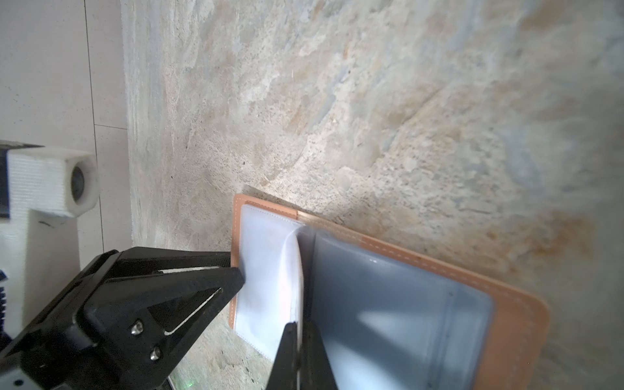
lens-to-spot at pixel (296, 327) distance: 3.3 inches
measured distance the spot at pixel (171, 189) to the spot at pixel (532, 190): 12.5 inches
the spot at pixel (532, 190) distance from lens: 2.6 inches
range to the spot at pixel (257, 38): 5.7 inches
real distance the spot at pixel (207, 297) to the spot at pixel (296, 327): 3.5 inches
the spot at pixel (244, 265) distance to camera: 6.2 inches
